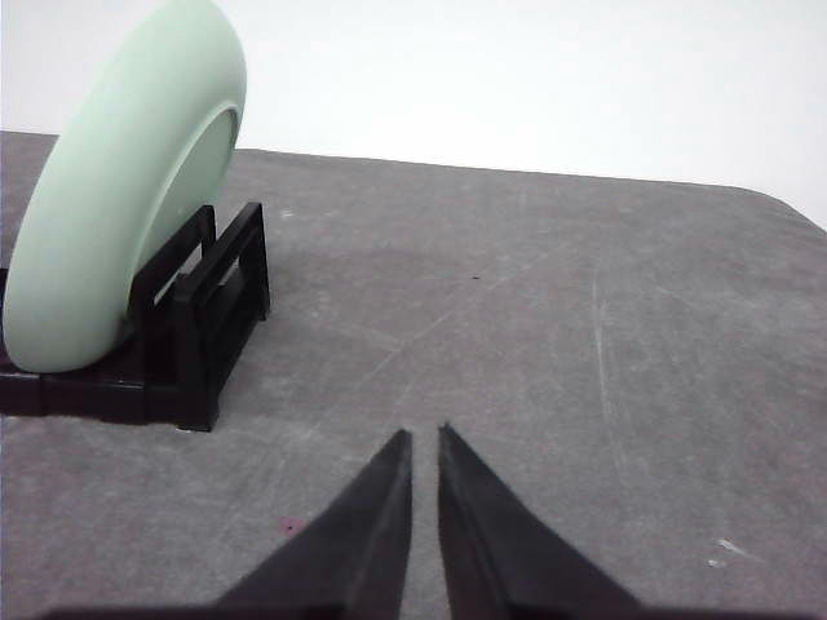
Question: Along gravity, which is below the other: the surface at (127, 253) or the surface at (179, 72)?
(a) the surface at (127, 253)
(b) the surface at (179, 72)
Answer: a

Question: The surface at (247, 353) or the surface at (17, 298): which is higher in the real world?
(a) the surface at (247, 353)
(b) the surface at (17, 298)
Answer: b

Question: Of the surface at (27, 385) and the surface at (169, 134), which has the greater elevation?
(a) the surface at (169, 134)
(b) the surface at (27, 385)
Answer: a

